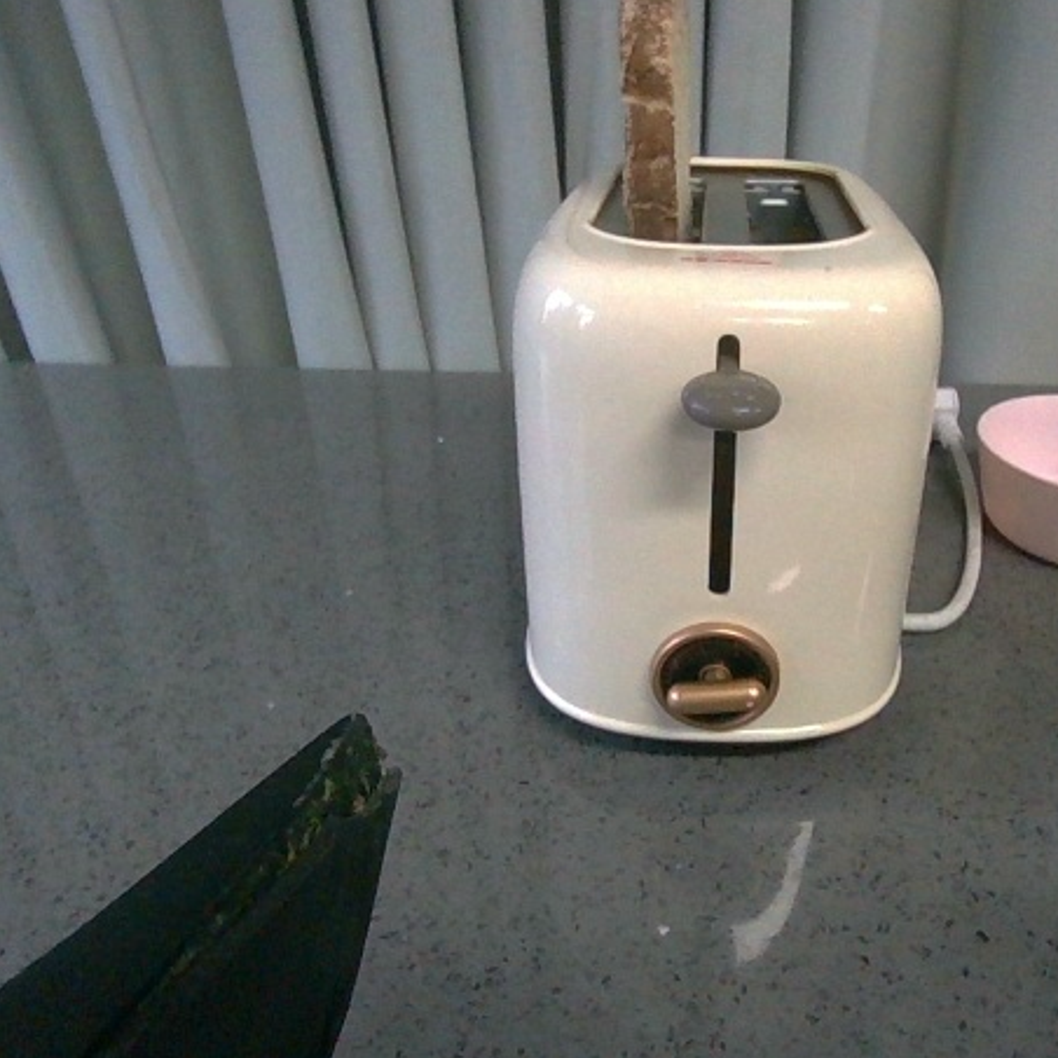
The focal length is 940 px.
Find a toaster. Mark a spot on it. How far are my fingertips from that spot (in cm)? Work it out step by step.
Where the fingertips would meet: pixel (753, 727), depth ~ 10.2 cm
Toaster: pixel (726, 387), depth ~ 22.4 cm
Forward = object depth - fingertip depth = 22.4 - 10.2 = 12.2 cm
Right of the fingertips ~ 0.4 cm
Down from the fingertips ~ -5.6 cm
Total distance = sqrt(forward**2 + right**2 + down**2) = sqrt(12.2**2 + 0.4**2 + (-5.6)**2) = 13.4 cm
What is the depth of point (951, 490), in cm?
47.6
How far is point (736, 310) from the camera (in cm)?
23.7
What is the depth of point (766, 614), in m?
0.275
